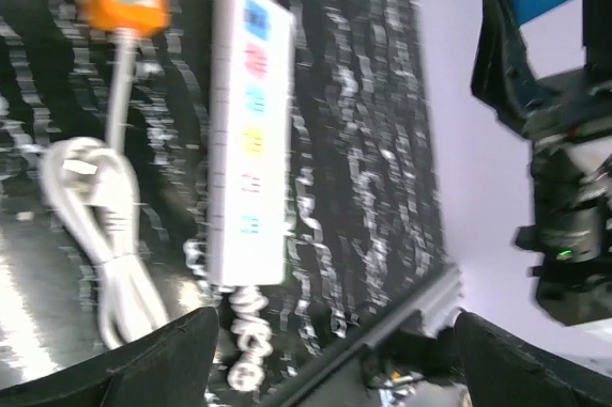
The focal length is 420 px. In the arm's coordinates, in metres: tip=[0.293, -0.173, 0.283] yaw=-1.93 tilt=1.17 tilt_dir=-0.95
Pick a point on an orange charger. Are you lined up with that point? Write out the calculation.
Orange charger: pixel (132, 18)
Going straight down, the gripper lands at: (51, 283)
Offset right in the picture: about 0.040 m
Offset up in the picture: about 0.209 m
Picture right, in the arm's axes = (cos(yaw), sin(yaw)) = (cos(-1.93), sin(-1.93)) = (-0.352, -0.936)
Picture up, in the arm's axes = (-sin(yaw), cos(yaw)) = (0.936, -0.352)
Move = offset right * picture right + offset up * picture up = 0.040 * (-0.352, -0.936) + 0.209 * (0.936, -0.352) = (0.182, -0.111) m
Target = tip + move = (0.293, -0.173) + (0.182, -0.111) = (0.475, -0.284) m
Distance to move = sqrt(0.182^2 + (-0.111)^2) = 0.213 m
Lined up (within 0.02 m)? 0.213 >= 0.02, so no
